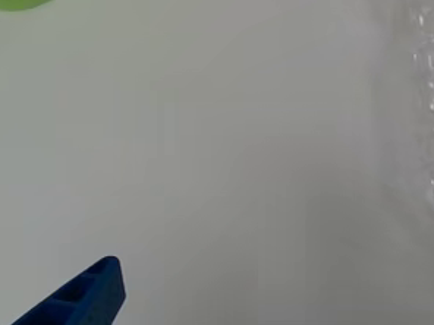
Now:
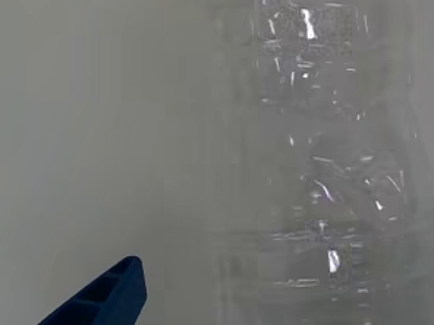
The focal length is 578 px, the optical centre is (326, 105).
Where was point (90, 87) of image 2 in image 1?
[290, 22]
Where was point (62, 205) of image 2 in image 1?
[270, 97]
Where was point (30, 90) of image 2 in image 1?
[249, 29]
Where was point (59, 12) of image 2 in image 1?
out of view
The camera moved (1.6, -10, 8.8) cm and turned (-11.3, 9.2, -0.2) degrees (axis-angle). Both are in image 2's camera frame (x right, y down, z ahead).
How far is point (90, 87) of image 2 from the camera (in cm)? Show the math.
Match in image 1: (290, 22)
Lens distortion: small
Without the rotation = (290, 22) rotated by (11.3, -9.2, 0.2) degrees = (191, -103)
Disparity in y = -103 - 87 = -190 px
Pixels from centre = -103 - 105 = -208 px
Depth = (focal length * move down - pixels from centre * move ahead) / disparity = (578 * (-10) - (-208) * 8.8) / (-190) = (-5780 - (-1830.4)) / (-190) = -3949.6 / (-190) = 20.8 cm
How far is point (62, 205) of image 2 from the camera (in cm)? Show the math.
Match in image 1: (270, 97)
Lens distortion: small
Without the rotation = (270, 97) rotated by (11.3, -9.2, 0.2) degrees = (171, -21)
Disparity in y = -21 - 205 = -226 px
Pixels from centre = -21 - 105 = -126 px
Depth = (focal length * move down - pixels from centre * move ahead) / disparity = (578 * (-10) - (-126) * 8.8) / (-226) = (-5780 - (-1108.8)) / (-226) = -4671.2 / (-226) = 20.7 cm
